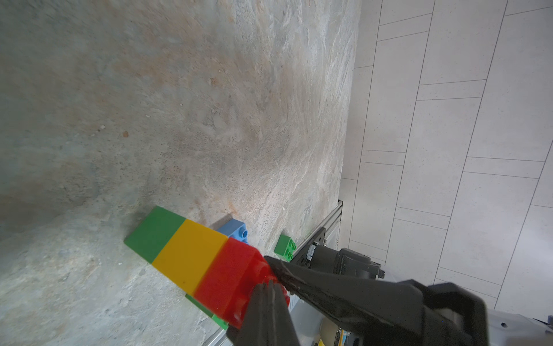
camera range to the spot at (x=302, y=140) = 29.6 cm
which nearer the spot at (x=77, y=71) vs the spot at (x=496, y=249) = the spot at (x=77, y=71)
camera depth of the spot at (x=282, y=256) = 29.5 cm
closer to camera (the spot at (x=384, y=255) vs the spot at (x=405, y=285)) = the spot at (x=405, y=285)
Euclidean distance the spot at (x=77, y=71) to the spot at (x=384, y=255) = 81.0 cm
